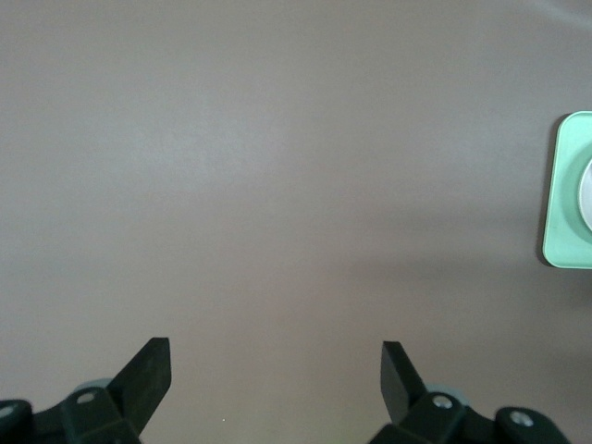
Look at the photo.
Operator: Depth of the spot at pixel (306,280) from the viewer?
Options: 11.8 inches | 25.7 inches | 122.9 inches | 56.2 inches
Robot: 25.7 inches
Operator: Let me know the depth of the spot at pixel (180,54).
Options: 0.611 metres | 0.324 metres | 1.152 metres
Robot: 0.611 metres
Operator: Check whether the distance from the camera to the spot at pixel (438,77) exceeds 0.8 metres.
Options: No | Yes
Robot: No
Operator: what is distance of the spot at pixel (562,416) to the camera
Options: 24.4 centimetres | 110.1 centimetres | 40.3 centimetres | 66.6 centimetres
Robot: 66.6 centimetres
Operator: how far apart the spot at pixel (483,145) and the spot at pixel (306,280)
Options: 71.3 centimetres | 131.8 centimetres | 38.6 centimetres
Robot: 38.6 centimetres
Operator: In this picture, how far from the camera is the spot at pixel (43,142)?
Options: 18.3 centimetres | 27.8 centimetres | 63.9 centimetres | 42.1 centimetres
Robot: 63.9 centimetres
